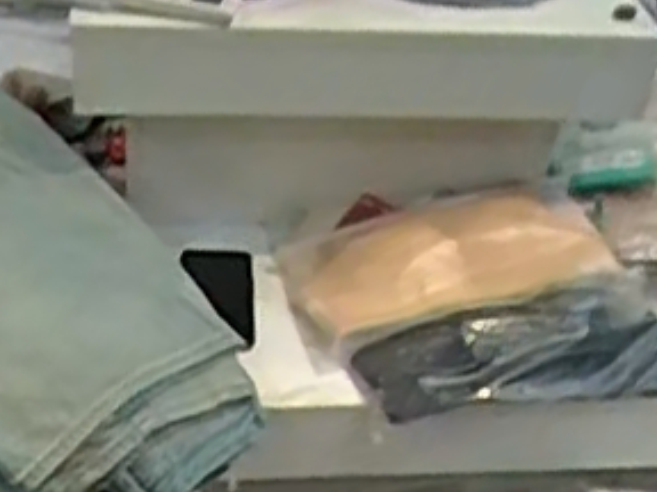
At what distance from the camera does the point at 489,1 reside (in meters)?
1.418

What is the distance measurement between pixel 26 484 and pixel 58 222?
0.280m

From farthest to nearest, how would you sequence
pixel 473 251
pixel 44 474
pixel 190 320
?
pixel 473 251 > pixel 190 320 > pixel 44 474

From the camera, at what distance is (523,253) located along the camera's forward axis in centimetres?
136.5

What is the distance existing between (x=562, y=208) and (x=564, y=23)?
197 mm

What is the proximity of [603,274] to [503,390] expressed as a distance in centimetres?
18.5

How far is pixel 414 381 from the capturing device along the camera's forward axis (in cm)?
124.7

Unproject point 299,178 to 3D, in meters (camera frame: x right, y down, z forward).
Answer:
(-0.032, -0.075, 1.448)

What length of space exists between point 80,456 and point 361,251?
41.1 centimetres

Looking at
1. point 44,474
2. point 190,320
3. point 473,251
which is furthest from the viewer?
point 473,251

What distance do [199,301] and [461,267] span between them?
0.986 ft

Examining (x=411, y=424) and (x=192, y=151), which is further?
(x=192, y=151)

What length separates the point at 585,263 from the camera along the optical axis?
136.0cm

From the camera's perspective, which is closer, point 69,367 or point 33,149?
point 69,367

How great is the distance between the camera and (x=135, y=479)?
3.651 feet

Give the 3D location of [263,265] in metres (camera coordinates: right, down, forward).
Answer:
(-0.072, 0.022, 1.423)

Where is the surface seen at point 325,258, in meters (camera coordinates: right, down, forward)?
(-0.004, 0.014, 1.393)

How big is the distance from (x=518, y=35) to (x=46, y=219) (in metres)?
0.555

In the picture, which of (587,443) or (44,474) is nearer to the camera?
(44,474)

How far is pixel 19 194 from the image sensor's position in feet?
4.160

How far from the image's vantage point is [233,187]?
4.696ft

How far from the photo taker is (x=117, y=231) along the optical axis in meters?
1.261

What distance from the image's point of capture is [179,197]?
4.696 feet
